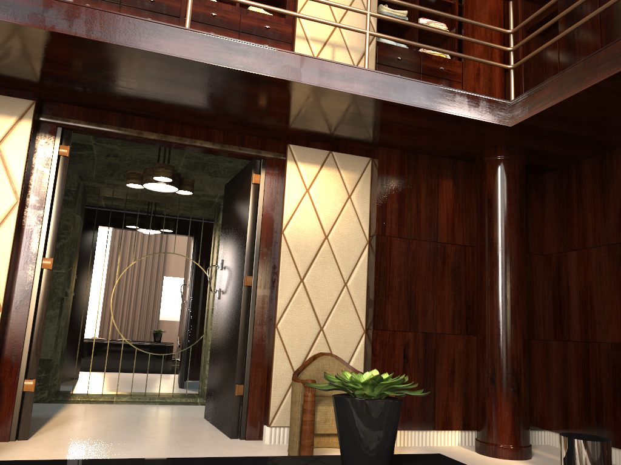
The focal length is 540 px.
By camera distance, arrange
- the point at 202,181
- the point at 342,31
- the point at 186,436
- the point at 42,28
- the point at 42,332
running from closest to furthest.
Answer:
the point at 42,28 < the point at 42,332 < the point at 186,436 < the point at 342,31 < the point at 202,181

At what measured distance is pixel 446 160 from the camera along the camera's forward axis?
377cm

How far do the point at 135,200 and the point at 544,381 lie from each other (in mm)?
3741

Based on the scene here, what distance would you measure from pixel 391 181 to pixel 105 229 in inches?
108

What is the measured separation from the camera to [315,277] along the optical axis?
3.42m

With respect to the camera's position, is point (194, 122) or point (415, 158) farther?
point (415, 158)

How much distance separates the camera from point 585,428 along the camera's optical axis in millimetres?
3394

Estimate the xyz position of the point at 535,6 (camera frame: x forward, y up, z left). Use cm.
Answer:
(425, 179, -178)

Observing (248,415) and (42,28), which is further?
(248,415)

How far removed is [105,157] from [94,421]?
215cm

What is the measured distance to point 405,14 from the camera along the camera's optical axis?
13.6ft

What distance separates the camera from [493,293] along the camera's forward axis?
132 inches

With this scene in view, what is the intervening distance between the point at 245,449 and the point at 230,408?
39 cm

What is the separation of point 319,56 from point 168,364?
9.85 ft

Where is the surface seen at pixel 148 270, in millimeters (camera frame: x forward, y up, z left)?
(4942, -348, 1485)

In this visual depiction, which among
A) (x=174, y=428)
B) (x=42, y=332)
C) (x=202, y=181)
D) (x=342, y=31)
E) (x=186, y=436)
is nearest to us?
(x=42, y=332)

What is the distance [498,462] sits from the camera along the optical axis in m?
3.06

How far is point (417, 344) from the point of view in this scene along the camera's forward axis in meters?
3.48

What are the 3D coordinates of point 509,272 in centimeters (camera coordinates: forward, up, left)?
(335, -25, -124)

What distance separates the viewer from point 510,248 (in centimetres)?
337

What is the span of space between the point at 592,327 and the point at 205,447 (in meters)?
2.50

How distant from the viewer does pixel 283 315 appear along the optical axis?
3.32 meters

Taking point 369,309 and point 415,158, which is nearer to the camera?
point 369,309
